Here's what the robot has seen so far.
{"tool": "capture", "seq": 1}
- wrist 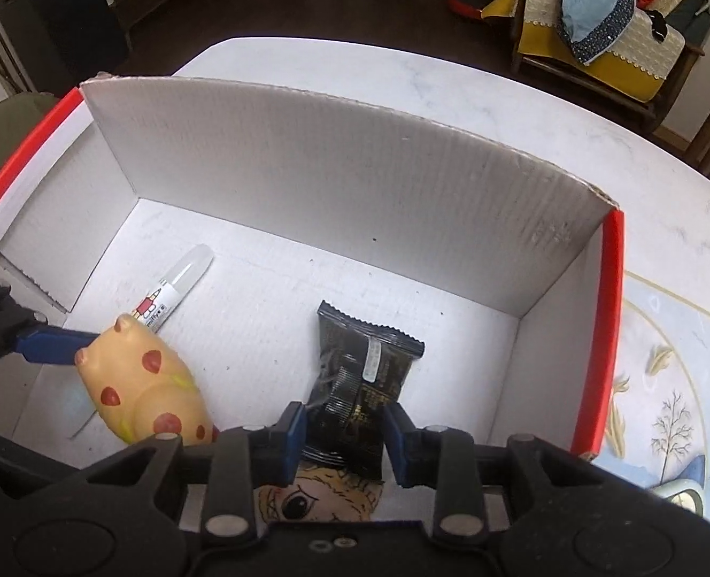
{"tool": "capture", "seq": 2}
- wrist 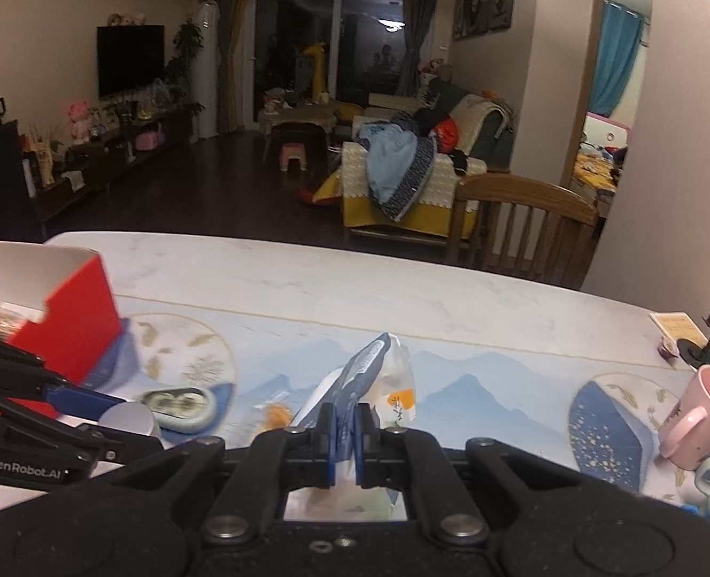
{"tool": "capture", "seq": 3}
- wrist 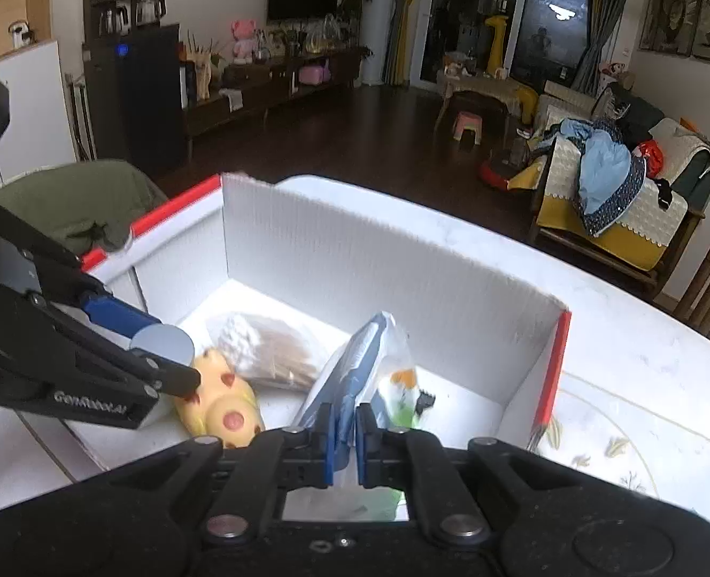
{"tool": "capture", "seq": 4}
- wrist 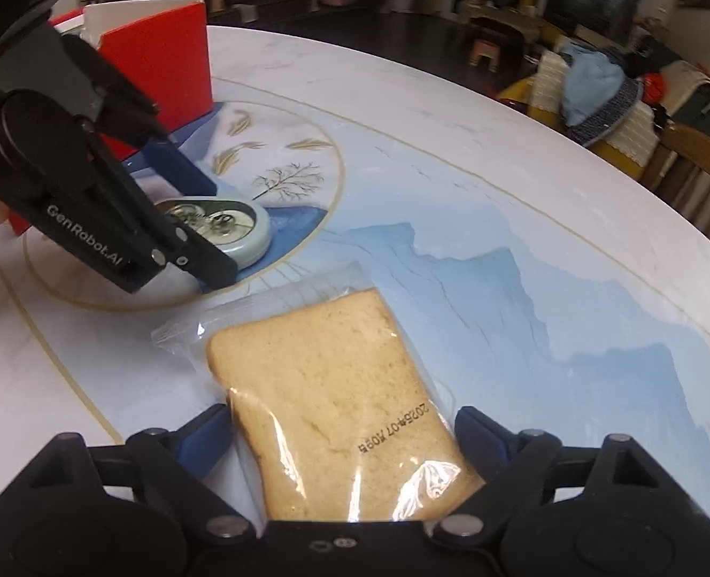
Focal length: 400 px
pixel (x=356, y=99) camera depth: 14.5 in
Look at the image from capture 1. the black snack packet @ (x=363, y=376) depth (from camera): 7.1 in
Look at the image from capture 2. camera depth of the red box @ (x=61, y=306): 12.6 in
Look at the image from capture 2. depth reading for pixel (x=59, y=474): 4.5 in
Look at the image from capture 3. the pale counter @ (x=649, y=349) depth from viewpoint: 14.3 in
